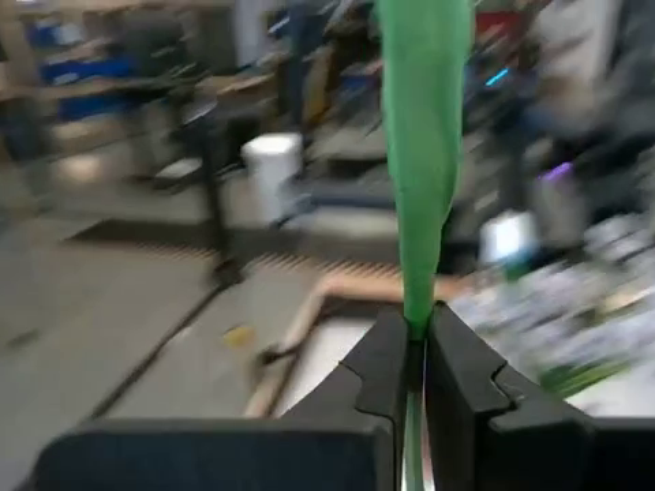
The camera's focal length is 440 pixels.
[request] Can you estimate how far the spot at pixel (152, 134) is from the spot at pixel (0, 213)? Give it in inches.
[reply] It's about 52.8 inches.
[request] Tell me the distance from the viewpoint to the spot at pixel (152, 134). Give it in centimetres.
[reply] 422.9 centimetres.
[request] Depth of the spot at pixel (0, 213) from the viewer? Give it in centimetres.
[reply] Somewhere near 377.9 centimetres.
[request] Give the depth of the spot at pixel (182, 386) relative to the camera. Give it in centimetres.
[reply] 189.7 centimetres, roughly.
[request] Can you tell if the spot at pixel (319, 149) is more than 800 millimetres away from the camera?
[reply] Yes
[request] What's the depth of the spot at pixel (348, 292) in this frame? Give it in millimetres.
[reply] Roughly 879 millimetres from the viewpoint.
